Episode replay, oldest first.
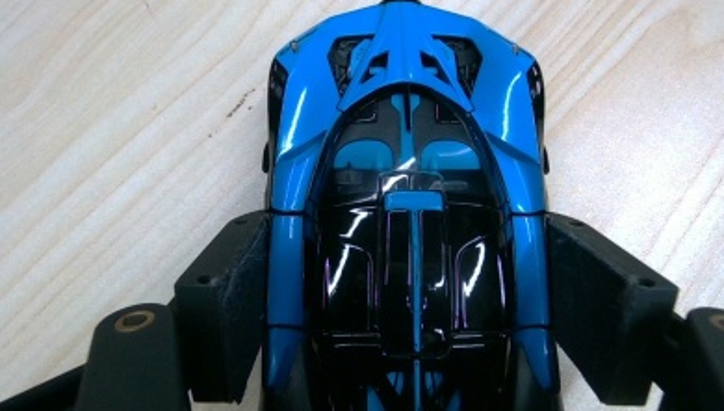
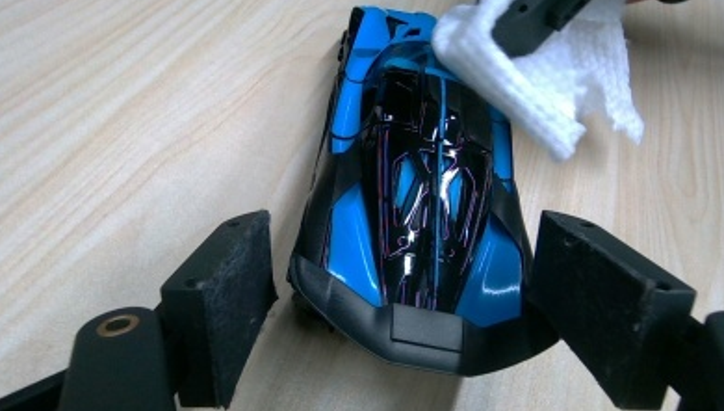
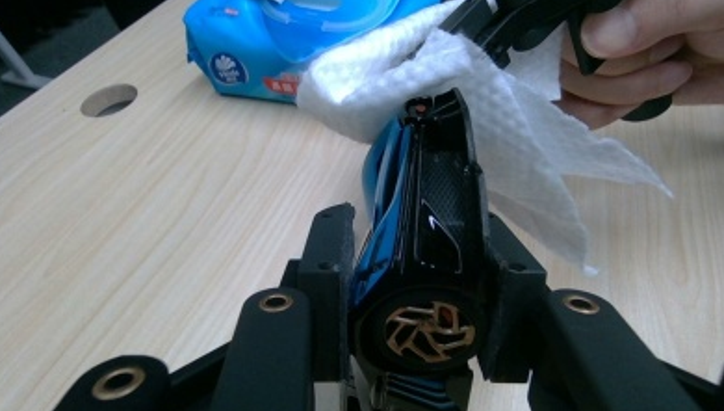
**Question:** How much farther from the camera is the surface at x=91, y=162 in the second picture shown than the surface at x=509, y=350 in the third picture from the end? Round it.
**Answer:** 5 centimetres

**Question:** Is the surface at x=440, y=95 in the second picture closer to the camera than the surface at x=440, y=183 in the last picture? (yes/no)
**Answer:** no

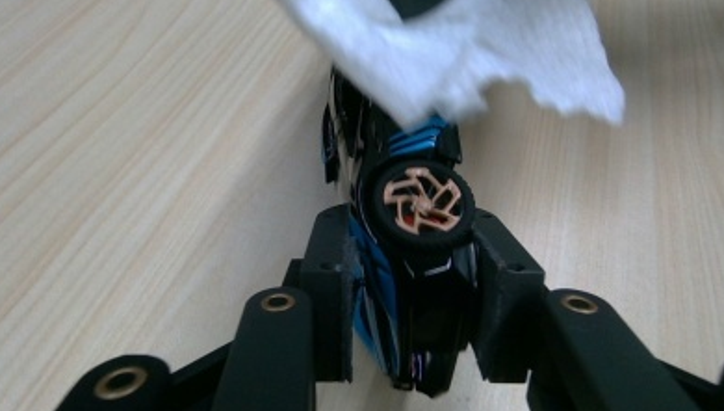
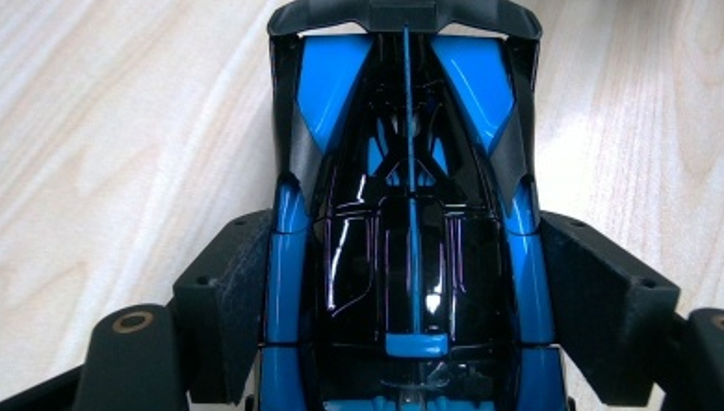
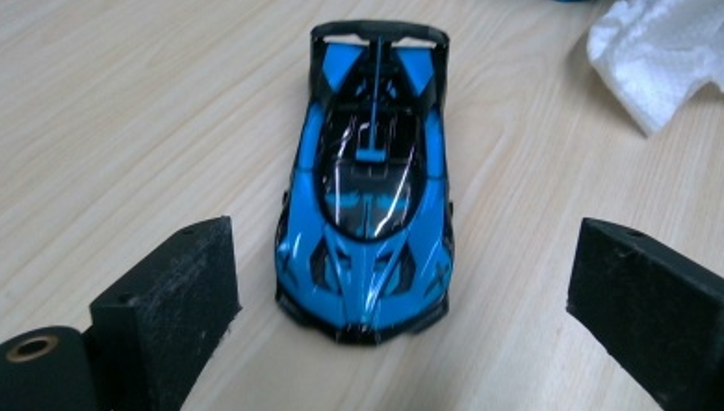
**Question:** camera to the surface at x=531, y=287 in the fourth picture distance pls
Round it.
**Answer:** 7 centimetres

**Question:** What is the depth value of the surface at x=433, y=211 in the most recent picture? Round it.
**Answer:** 16 centimetres

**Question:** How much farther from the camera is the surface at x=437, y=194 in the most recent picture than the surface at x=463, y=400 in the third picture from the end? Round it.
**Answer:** 4 centimetres

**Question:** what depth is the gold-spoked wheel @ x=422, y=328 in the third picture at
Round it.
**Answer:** 8 centimetres

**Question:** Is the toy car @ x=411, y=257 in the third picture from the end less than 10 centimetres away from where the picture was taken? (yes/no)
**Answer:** yes

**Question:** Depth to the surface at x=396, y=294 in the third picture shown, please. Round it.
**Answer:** 8 centimetres

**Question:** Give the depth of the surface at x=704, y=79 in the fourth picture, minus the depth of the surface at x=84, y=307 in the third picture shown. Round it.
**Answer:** -3 centimetres

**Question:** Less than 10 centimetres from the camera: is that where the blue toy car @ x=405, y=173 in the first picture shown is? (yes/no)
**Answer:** yes

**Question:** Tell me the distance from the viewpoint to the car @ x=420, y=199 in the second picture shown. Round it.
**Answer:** 10 centimetres

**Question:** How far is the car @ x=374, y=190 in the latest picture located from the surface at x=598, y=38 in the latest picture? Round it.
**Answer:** 15 centimetres

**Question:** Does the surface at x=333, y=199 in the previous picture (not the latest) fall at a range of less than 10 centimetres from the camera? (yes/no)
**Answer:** yes

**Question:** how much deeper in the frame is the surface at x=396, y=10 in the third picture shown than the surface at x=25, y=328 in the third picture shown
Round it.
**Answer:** 7 centimetres

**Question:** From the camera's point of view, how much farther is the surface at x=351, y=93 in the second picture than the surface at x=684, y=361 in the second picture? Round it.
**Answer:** 6 centimetres

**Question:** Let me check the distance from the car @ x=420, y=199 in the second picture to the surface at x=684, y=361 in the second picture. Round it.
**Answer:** 6 centimetres

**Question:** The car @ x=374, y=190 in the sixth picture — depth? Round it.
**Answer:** 16 centimetres

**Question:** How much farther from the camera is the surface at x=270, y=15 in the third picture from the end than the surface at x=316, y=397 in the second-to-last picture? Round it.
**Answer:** 15 centimetres

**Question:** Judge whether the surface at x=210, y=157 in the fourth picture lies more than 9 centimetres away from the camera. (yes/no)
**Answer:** yes

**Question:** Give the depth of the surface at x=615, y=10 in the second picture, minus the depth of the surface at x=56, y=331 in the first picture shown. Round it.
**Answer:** 4 centimetres

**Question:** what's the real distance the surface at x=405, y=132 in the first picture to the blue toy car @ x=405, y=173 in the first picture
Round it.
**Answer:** 1 centimetre

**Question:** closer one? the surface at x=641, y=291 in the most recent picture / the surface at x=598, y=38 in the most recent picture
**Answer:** the surface at x=641, y=291 in the most recent picture

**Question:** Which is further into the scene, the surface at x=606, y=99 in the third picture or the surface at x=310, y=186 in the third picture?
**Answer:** the surface at x=310, y=186 in the third picture

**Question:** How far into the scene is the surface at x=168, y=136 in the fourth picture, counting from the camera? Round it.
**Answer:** 18 centimetres

